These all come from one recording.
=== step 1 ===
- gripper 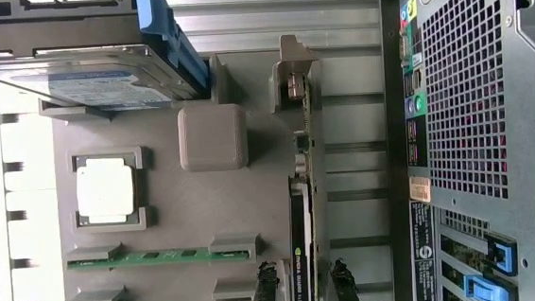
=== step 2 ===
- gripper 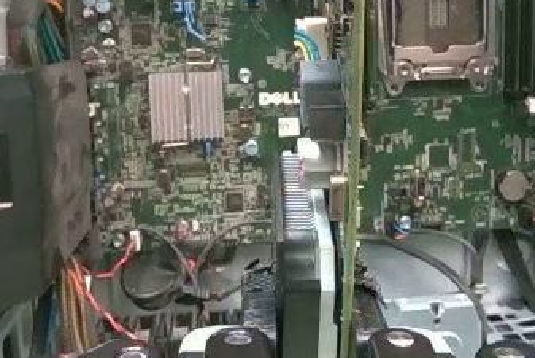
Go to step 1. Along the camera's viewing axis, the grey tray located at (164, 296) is 303 millimetres out.
